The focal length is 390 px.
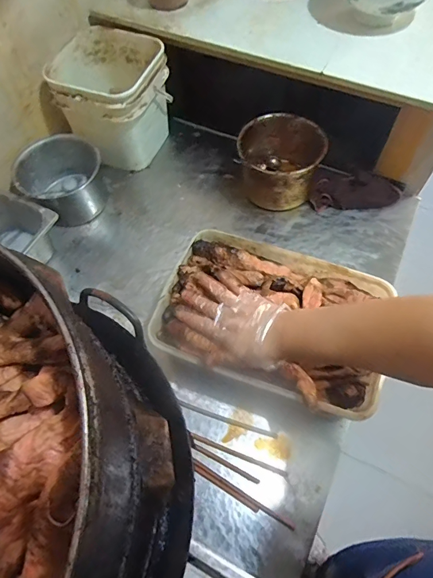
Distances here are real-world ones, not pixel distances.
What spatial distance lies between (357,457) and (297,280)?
2.859 ft

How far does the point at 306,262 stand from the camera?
0.67 m

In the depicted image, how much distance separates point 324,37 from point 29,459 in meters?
0.84

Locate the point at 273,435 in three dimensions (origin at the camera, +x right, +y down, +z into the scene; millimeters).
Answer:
(90, 234, 625)

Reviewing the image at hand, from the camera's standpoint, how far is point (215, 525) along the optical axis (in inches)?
22.49

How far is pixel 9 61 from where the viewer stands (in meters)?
0.72

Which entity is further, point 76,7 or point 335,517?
point 335,517

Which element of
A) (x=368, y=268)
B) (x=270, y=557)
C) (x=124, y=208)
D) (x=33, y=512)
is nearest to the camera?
(x=33, y=512)

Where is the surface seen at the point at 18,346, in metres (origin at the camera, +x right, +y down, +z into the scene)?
(-0.156, 0.045, 0.309)

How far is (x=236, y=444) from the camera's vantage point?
622 millimetres

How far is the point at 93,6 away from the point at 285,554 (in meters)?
1.05

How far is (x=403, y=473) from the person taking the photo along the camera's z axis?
4.086 ft

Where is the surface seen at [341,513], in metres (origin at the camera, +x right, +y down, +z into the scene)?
(0.388, 0.697, 1.216)

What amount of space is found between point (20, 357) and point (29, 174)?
24.09 inches

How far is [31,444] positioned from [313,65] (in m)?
0.73

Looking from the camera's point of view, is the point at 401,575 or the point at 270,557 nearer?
the point at 401,575

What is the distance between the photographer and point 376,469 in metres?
1.25

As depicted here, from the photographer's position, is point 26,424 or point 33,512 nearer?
point 33,512

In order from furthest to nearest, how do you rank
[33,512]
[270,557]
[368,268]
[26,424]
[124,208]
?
[124,208] → [368,268] → [270,557] → [26,424] → [33,512]

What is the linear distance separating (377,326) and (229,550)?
0.39m

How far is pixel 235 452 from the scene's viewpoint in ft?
2.02

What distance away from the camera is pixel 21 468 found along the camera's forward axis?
0.873 feet

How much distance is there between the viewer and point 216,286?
589mm
